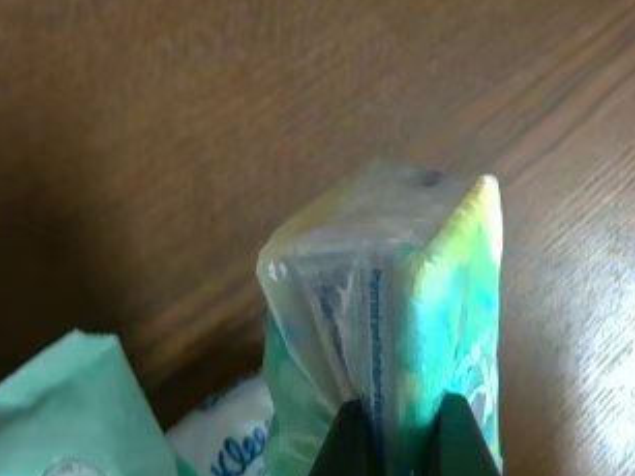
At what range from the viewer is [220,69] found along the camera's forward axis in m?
0.199

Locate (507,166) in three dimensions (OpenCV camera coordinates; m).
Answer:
(0.063, -0.024, 0.217)

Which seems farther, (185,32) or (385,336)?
(185,32)

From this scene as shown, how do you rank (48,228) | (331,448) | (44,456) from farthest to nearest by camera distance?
(48,228) → (44,456) → (331,448)

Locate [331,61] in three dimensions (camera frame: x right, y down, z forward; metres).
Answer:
(0.005, -0.055, 0.206)

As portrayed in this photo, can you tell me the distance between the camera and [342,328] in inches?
3.41

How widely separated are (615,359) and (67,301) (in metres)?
0.171

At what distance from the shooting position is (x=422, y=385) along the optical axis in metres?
0.084

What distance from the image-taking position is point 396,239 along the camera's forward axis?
85mm

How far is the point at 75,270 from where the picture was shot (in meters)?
0.186

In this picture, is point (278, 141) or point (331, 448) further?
point (278, 141)

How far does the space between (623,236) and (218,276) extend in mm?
139

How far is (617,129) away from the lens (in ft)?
0.749

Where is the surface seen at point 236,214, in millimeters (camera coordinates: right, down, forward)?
(-22, -7, 196)

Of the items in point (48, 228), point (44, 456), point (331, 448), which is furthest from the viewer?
point (48, 228)

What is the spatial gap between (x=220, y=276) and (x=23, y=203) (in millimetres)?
53

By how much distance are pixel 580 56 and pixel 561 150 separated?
3.6 centimetres

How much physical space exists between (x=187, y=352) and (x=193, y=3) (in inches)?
3.92

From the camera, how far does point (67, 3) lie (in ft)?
0.627

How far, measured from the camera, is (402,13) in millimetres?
213

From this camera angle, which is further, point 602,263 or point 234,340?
point 602,263

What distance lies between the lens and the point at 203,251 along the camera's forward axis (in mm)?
193
